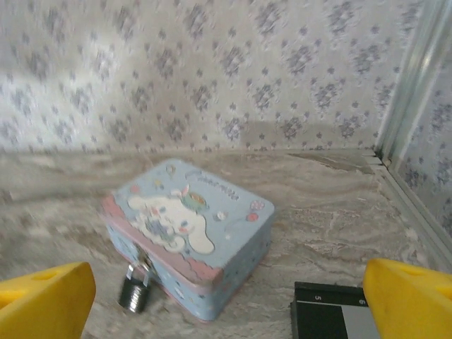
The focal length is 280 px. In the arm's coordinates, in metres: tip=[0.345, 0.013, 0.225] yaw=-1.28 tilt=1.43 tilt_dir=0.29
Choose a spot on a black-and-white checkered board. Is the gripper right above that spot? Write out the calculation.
Black-and-white checkered board: at (332, 313)
Where the gripper would land: below the picture
Gap right in the picture ≈ 0.086 m
Gap up in the picture ≈ 0.074 m
Picture right, in the arm's axes = (cos(yaw), sin(yaw)) = (cos(-1.28), sin(-1.28)) = (0.287, -0.958)
Picture up, in the arm's axes = (-sin(yaw), cos(yaw)) = (0.958, 0.287)
Move = gap right * picture right + gap up * picture up = 0.086 * (0.287, -0.958) + 0.074 * (0.958, 0.287) = (0.096, -0.061) m
Goal = tip + move = (0.345, 0.013) + (0.096, -0.061) = (0.441, -0.048) m
Distance to move = sqrt(0.096^2 + (-0.061)^2) = 0.114 m
Lined up (within 0.02 m)? 0.114 >= 0.02, so no
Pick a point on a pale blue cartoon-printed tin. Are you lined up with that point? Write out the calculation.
Pale blue cartoon-printed tin: at (187, 229)
Where the gripper would land: below the picture
Gap right in the picture ≈ -0.046 m
Gap up in the picture ≈ 0.149 m
Picture right, in the arm's axes = (cos(yaw), sin(yaw)) = (cos(-1.28), sin(-1.28)) = (0.287, -0.958)
Picture up, in the arm's axes = (-sin(yaw), cos(yaw)) = (0.958, 0.287)
Move = gap right * picture right + gap up * picture up = -0.046 * (0.287, -0.958) + 0.149 * (0.958, 0.287) = (0.130, 0.087) m
Goal = tip + move = (0.345, 0.013) + (0.130, 0.087) = (0.475, 0.100) m
Distance to move = sqrt(0.130^2 + 0.087^2) = 0.156 m
Lined up (within 0.02 m)? 0.156 >= 0.02, so no
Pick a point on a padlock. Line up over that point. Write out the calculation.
Padlock: at (135, 291)
Where the gripper would land: below the picture
Gap right in the picture ≈ -0.104 m
Gap up in the picture ≈ 0.113 m
Picture right, in the arm's axes = (cos(yaw), sin(yaw)) = (cos(-1.28), sin(-1.28)) = (0.287, -0.958)
Picture up, in the arm's axes = (-sin(yaw), cos(yaw)) = (0.958, 0.287)
Move = gap right * picture right + gap up * picture up = -0.104 * (0.287, -0.958) + 0.113 * (0.958, 0.287) = (0.078, 0.132) m
Goal = tip + move = (0.345, 0.013) + (0.078, 0.132) = (0.423, 0.145) m
Distance to move = sqrt(0.078^2 + 0.132^2) = 0.153 m
Lined up already (within 0.02 m)? 0.153 >= 0.02, so no
